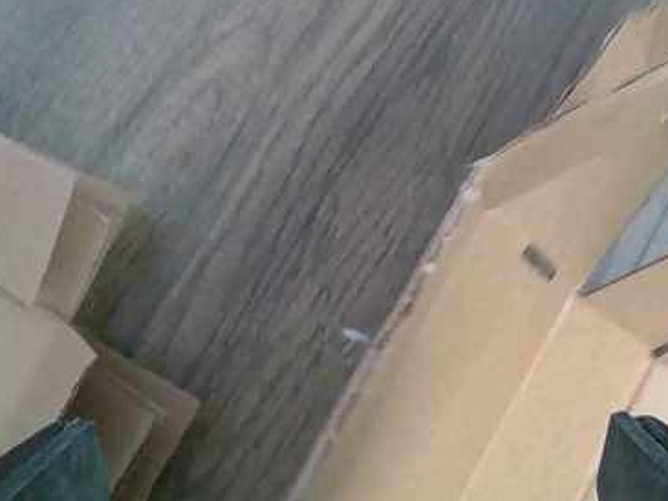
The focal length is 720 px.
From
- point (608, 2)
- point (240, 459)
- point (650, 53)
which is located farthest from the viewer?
point (608, 2)

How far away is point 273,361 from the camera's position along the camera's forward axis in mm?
296

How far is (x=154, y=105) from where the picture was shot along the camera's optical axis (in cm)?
32.8

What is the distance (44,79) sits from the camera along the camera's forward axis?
338mm

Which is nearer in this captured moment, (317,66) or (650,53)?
(650,53)

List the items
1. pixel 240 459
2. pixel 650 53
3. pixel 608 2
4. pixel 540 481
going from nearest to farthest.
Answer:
pixel 650 53 → pixel 540 481 → pixel 240 459 → pixel 608 2

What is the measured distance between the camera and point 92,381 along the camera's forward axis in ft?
0.93

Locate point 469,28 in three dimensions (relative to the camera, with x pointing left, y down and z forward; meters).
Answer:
(-0.061, -0.101, 0.317)

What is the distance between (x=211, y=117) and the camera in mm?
323

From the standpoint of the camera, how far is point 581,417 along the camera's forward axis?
26.4cm

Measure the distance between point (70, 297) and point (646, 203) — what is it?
23.8 centimetres

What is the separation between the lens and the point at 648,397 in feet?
0.88

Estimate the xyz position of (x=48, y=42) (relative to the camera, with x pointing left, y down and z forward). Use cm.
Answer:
(13.8, -10.1, 34.2)

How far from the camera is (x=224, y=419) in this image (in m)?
0.29

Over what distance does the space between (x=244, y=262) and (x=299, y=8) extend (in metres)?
0.12

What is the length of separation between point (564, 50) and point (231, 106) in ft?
0.49

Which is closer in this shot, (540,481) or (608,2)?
(540,481)

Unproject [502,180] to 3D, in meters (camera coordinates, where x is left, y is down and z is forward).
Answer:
(-0.037, -0.015, 0.155)

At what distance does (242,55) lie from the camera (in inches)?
12.92

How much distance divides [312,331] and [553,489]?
4.27 inches

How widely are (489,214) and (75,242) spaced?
19.5 cm

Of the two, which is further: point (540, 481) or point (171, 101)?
point (171, 101)

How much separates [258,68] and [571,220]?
0.581 feet
